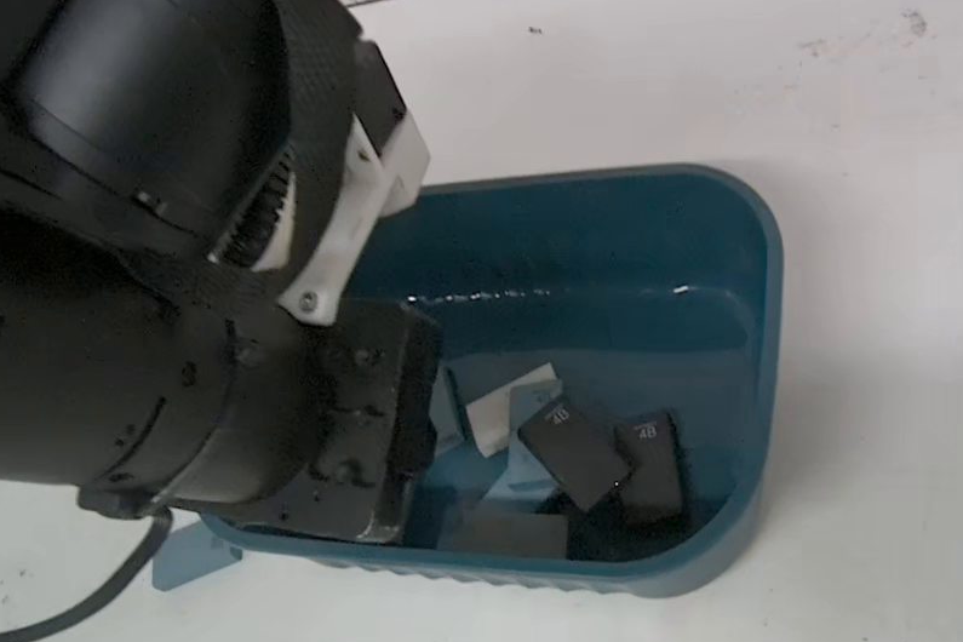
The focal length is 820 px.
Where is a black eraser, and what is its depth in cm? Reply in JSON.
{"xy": [646, 436], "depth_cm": 34.5}
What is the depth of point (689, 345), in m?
0.37
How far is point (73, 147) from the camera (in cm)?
14.5
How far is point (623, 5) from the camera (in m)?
0.50
